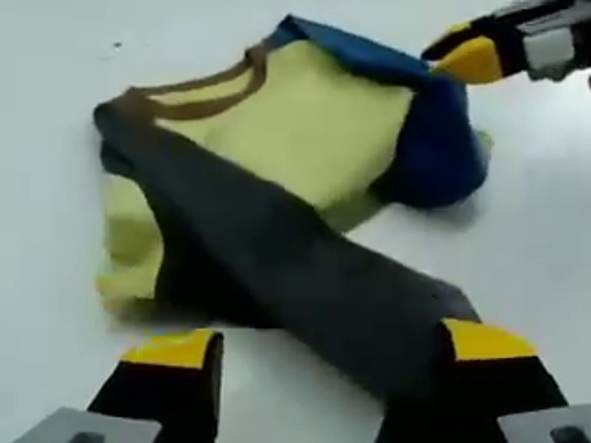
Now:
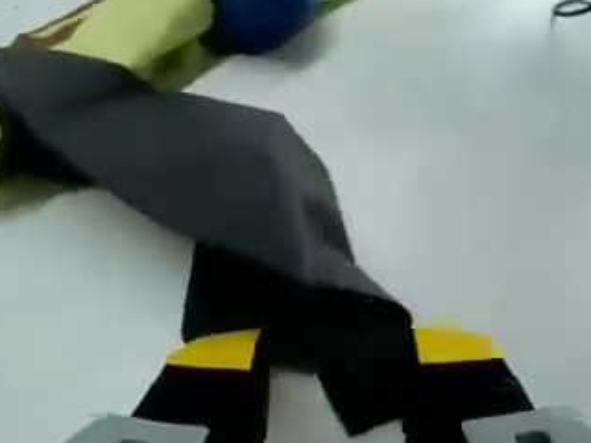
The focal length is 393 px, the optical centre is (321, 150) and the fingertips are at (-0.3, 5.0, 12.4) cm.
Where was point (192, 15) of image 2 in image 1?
[376, 159]
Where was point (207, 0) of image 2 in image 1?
[393, 147]
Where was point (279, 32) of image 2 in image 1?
[451, 195]
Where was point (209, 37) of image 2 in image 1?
[380, 182]
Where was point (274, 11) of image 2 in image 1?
[455, 177]
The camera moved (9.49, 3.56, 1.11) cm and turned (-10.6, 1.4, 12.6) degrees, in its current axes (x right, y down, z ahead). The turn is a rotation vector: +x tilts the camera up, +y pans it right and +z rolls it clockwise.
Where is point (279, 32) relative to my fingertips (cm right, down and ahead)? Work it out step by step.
In image 1: (451, 195)
Lens distortion: small
Corrected for the turn = (451, 195) rotated by (10.6, -1.4, -12.6) degrees = (439, 94)
Disparity in x = 439 - 279 = 160 px
Pixels from centre = 439 - 321 = 118 px
Depth = (focal length * move right - pixels from centre * move ahead) / disparity = (393 * 9.49 - 118 * 1.11) / 160 = (3729.57 - 130.98) / 160 = 3598.59 / 160 = 22.5 cm
Right of the camera ≈ -2.5 cm
Down from the camera ≈ -7.0 cm
Offset = (right, down, depth) - fingertips = (-2.5, -7.0, 22.5) - (-0.3, 5.0, 12.4) = (-2.2, -12.0, 10.1) cm
Would the fingertips close on that exact spot? no
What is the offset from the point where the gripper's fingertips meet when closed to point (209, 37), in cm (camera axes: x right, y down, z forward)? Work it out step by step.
In image 1: (380, 182)
Lens distortion: small
Corrected for the turn = (380, 182) rotated by (10.6, -1.4, -12.6) degrees = (368, 97)
Disparity in x = 368 - 209 = 159 px
Pixels from centre = 368 - 321 = 47 px
Depth = (focal length * move right - pixels from centre * move ahead) / disparity = (393 * 9.49 - 47 * 1.11) / 159 = (3729.57 - 52.17) / 159 = 3677.4 / 159 = 23.1 cm
Right of the camera ≈ -6.9 cm
Down from the camera ≈ -7.0 cm
Offset = (right, down, depth) - fingertips = (-6.9, -7.0, 23.1) - (-0.3, 5.0, 12.4) = (-6.6, -12.0, 10.7) cm
Would the fingertips close on that exact spot? no
